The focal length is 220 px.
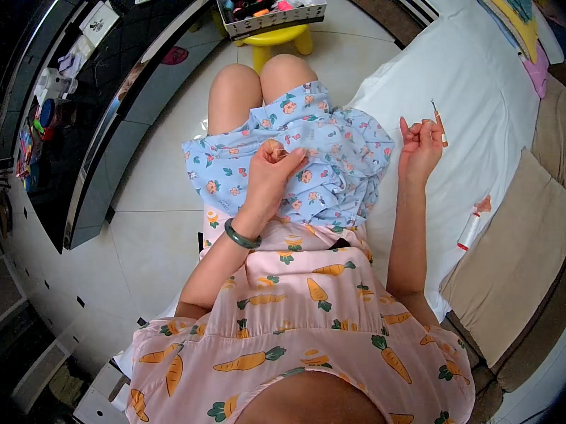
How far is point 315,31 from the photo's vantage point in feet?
2.188

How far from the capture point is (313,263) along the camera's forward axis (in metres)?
0.354

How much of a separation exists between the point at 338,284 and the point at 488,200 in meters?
0.616

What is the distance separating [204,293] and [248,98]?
34.1cm

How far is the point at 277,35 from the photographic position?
0.508 m

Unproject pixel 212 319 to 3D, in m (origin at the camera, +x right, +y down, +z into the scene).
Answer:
(-0.085, 0.132, 0.232)

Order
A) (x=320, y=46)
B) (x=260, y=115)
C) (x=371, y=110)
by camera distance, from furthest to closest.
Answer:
(x=320, y=46)
(x=371, y=110)
(x=260, y=115)

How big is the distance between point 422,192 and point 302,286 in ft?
0.837

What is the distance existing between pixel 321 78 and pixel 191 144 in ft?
2.196

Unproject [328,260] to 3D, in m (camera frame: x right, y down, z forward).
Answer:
(0.078, 0.083, 0.363)

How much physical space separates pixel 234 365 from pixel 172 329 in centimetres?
11.4

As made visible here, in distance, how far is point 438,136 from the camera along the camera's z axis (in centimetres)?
29.2

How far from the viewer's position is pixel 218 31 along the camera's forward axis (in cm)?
67.5

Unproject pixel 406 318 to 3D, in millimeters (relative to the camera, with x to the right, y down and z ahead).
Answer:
(180, 159, 255)

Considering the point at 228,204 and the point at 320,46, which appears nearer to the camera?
the point at 228,204

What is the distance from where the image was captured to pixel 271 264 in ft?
1.174

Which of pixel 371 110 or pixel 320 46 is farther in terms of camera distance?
pixel 320 46

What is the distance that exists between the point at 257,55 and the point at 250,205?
23.09 inches

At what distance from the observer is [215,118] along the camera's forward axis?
0.360 m

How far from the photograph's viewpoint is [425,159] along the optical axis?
296 millimetres

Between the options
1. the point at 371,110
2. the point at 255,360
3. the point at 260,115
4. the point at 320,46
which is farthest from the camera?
the point at 320,46

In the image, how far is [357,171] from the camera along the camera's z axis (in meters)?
0.383

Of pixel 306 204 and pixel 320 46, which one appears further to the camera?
pixel 320 46
